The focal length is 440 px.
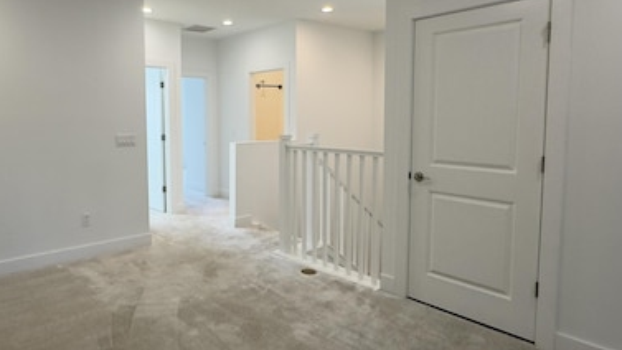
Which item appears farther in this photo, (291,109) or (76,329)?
(291,109)

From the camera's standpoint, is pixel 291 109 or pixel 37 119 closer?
pixel 37 119

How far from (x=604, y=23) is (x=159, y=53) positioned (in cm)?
468

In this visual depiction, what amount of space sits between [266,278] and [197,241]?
126 cm

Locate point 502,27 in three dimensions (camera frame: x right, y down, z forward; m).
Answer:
(1.11, -0.90, 2.83)

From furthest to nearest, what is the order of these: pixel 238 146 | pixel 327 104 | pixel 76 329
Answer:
1. pixel 327 104
2. pixel 238 146
3. pixel 76 329

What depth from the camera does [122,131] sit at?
13.3 feet

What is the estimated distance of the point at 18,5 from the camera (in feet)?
10.5

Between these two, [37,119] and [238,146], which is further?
[238,146]

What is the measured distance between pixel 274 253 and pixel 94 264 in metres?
1.69

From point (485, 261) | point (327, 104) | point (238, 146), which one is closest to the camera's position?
point (485, 261)

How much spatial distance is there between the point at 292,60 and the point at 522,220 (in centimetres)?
385

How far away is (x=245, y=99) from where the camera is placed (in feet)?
21.9

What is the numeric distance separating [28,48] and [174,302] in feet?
8.12

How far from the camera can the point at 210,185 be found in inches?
284

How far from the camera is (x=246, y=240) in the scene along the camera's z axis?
474 centimetres

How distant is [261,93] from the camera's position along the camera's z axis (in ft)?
22.7

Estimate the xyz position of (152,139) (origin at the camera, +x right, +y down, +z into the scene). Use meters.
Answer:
(-2.25, -0.50, 5.79)

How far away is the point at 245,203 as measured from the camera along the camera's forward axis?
18.0 ft

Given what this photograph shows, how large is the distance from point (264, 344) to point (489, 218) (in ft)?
5.24

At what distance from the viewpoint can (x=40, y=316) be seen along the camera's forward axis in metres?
2.67

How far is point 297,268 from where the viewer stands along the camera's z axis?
12.9ft

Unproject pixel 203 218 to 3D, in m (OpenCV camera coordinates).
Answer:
(-1.46, 0.58, 5.66)
